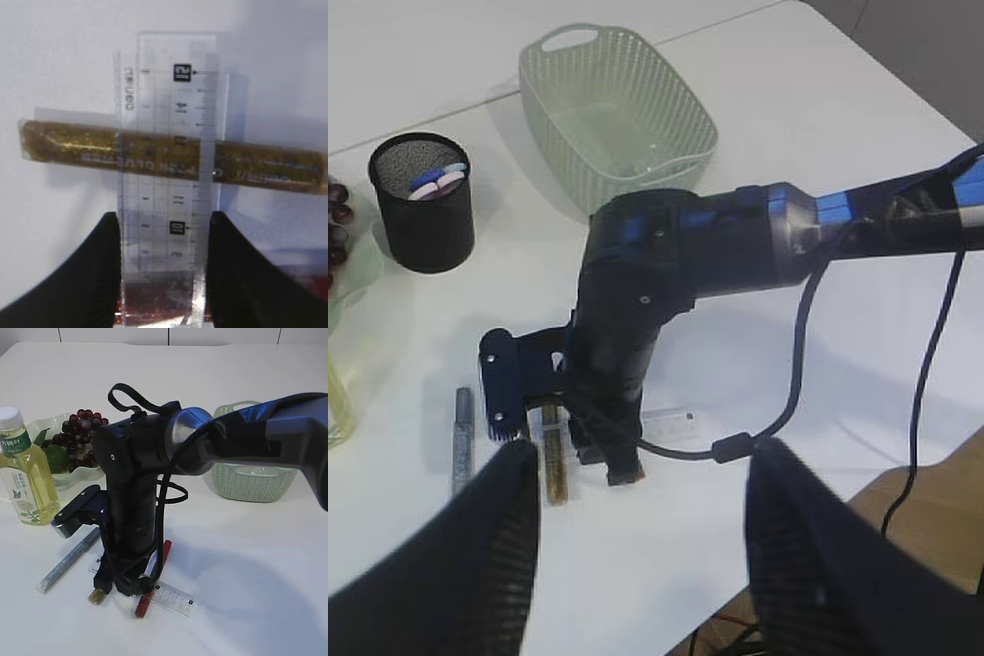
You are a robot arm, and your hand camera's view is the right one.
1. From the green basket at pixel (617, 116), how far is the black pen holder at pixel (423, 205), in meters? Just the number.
0.316
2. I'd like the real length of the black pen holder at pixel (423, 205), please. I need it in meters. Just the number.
0.128
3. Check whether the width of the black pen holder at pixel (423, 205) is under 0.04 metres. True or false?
False.
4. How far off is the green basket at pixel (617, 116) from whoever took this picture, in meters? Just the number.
0.797
